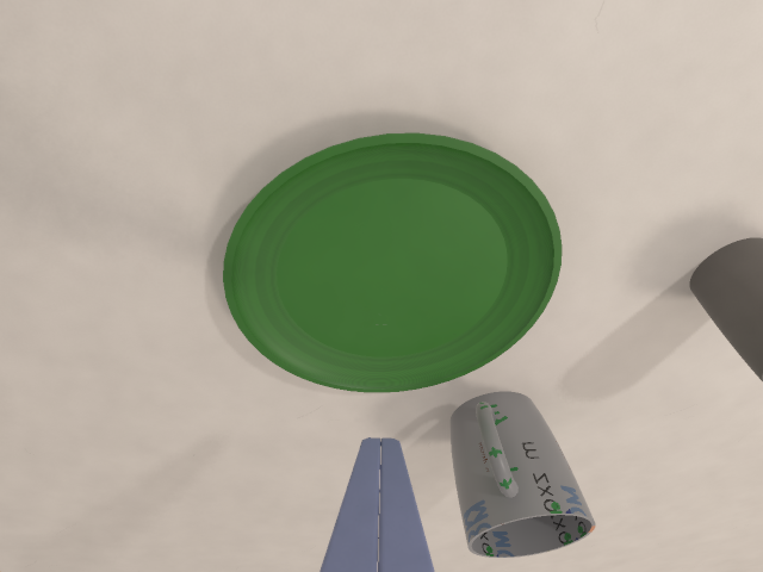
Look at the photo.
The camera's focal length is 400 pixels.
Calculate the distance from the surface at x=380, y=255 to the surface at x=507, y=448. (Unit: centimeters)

15

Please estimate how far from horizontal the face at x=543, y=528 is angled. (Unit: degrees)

89

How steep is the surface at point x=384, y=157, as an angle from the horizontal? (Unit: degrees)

26

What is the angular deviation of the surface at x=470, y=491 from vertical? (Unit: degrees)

1

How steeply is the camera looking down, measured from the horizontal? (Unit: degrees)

49

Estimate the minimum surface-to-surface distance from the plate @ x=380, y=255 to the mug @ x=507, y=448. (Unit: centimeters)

2

